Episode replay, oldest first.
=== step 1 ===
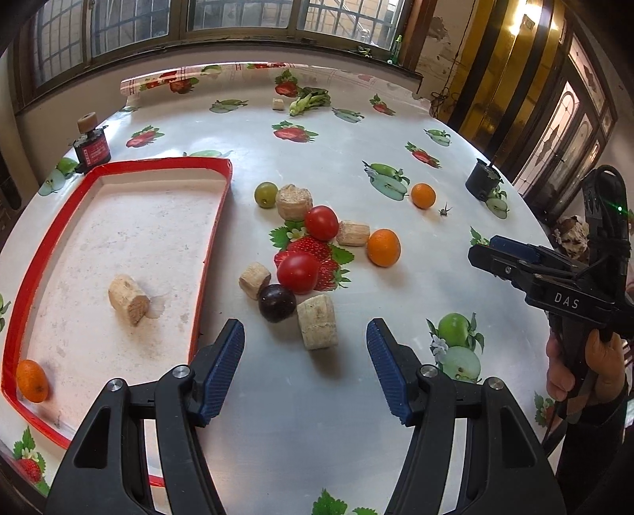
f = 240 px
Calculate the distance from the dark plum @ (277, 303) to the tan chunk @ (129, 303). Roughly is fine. about 11 cm
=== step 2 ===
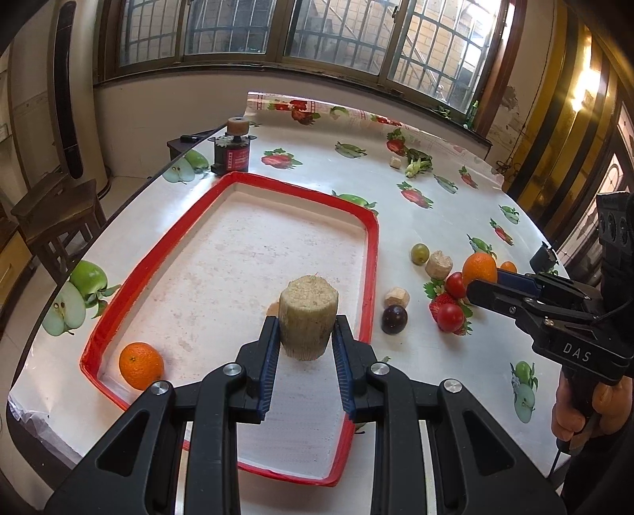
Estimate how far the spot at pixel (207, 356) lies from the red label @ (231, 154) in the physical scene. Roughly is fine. about 28 cm
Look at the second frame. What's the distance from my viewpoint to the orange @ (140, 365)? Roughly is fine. about 13 cm
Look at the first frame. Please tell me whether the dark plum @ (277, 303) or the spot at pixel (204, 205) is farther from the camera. the spot at pixel (204, 205)
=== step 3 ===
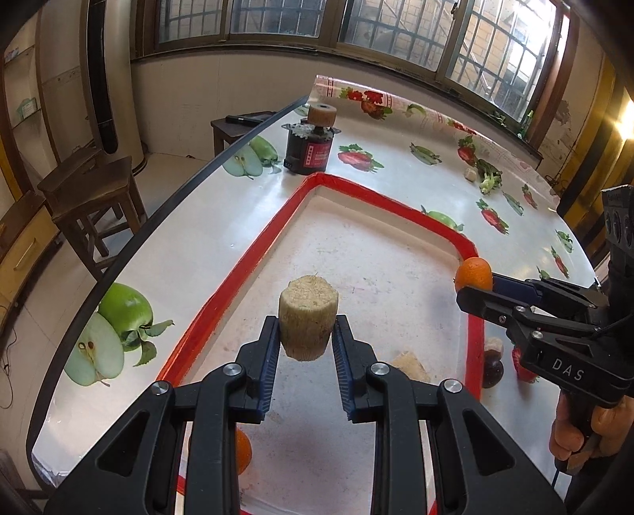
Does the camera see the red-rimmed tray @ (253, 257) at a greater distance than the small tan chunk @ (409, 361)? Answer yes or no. yes
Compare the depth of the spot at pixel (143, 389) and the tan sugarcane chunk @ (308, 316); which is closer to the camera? the tan sugarcane chunk @ (308, 316)
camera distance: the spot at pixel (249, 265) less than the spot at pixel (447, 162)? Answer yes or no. yes
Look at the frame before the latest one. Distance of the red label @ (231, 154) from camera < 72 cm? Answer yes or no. yes
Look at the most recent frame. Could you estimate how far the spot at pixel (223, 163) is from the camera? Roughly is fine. about 26 cm
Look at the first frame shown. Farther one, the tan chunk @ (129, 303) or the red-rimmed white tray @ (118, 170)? the red-rimmed white tray
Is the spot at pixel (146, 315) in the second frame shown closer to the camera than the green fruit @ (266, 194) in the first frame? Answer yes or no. yes
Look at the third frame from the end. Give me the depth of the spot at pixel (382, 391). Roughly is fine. about 16 cm
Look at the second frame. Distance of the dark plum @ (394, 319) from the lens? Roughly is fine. about 21 cm
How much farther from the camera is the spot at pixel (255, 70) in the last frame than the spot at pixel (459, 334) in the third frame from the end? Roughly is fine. 84 cm
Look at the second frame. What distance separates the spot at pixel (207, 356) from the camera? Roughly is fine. about 17 cm
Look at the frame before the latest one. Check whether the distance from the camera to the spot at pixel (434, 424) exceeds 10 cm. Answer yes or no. no
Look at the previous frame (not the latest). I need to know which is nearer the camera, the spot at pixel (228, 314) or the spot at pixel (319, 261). the spot at pixel (228, 314)
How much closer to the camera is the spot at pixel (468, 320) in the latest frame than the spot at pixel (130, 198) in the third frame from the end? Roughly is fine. 4 cm
